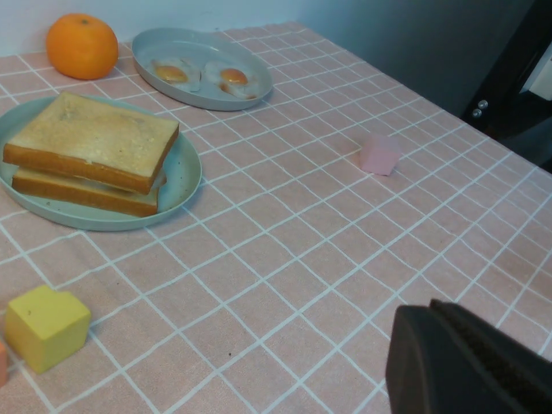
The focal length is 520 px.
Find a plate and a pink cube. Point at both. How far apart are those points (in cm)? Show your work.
Plate: pixel (160, 43), depth: about 69.8 cm
Pink cube: pixel (380, 154), depth: about 59.6 cm
Offset across the image: about 30.9 cm
Depth offset = 69.8 - 59.6 = 10.2 cm
Distance = sqrt(offset across the image^2 + depth offset^2) = sqrt(30.9^2 + 10.2^2) = 32.5 cm
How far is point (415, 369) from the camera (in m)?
0.097
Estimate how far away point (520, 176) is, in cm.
71.5
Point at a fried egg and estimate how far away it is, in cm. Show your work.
Pixel: (234, 79)
Opposite edges: (204, 67), (258, 90)
Size in pixels = sqrt((258 - 204)^2 + (90 - 67)^2) = 59 px
Physical size: about 8.0 cm
Distance from the camera = focal length * physical size / size in pixels = 520 * 8.0 / 59 = 70.5 cm
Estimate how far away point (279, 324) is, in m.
0.400
